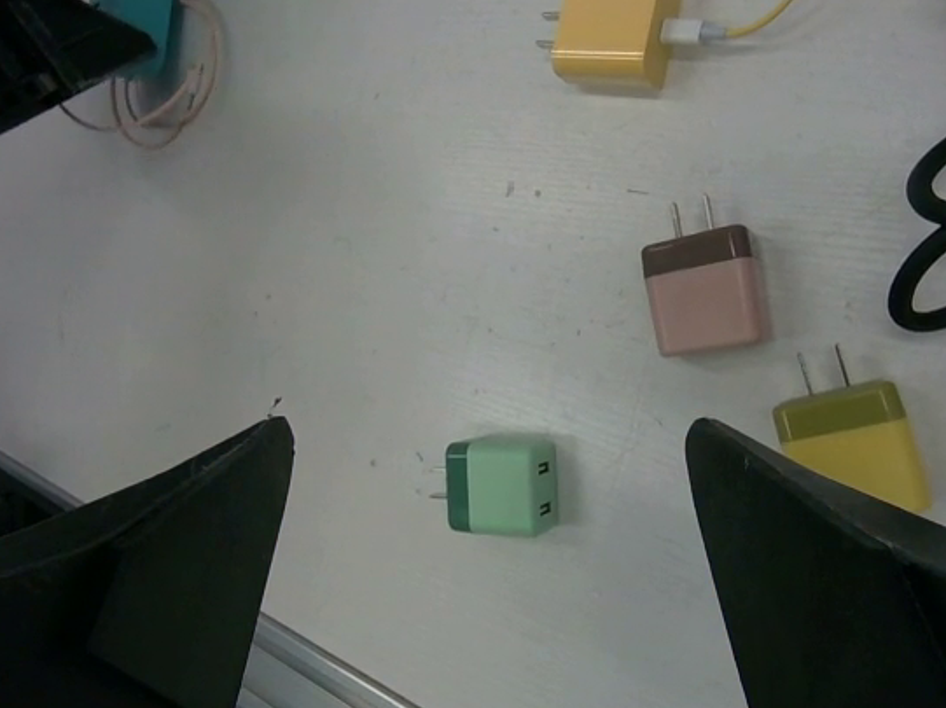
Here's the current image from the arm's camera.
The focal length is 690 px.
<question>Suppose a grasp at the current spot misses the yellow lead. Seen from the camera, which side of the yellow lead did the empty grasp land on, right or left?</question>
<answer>left</answer>
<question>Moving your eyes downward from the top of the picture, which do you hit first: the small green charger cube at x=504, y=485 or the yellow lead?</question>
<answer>the yellow lead</answer>
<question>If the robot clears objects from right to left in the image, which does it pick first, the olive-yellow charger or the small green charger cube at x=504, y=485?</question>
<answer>the olive-yellow charger</answer>
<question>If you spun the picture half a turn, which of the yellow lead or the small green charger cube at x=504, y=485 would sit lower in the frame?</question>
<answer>the yellow lead</answer>
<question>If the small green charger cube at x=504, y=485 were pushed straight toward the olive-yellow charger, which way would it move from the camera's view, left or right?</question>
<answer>right</answer>
